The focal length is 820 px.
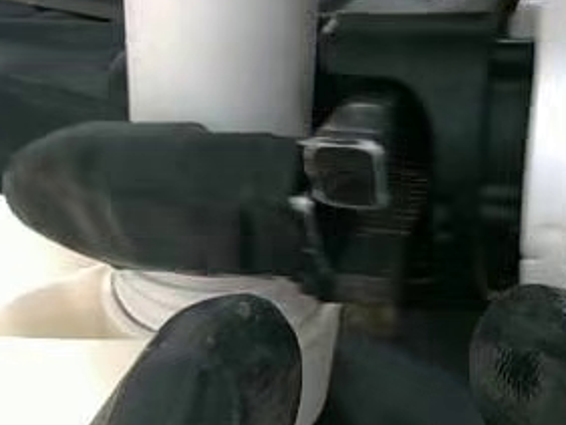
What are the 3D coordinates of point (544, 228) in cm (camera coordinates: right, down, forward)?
(3.4, 0.2, 10.5)

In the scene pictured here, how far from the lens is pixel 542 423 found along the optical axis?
77mm

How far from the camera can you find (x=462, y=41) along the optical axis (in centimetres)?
11.5

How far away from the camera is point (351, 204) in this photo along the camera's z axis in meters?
0.11

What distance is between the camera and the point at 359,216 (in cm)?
11.7

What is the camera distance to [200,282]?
0.462 ft

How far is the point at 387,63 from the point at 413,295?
0.03 metres

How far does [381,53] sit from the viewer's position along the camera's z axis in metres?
0.12

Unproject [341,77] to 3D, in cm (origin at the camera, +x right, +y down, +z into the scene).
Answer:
(0.9, -2.0, 12.2)

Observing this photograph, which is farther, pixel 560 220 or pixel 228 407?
pixel 560 220

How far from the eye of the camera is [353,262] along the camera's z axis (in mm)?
119

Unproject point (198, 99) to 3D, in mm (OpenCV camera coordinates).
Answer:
(-13, -17, 128)

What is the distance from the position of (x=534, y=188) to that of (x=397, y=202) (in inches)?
0.79

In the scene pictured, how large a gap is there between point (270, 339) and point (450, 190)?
0.118 feet

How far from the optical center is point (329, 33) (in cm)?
12.4

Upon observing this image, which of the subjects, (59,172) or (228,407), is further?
(59,172)

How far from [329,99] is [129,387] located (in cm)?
6.8

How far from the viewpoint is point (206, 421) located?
0.220 ft

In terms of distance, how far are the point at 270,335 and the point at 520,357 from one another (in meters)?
0.03
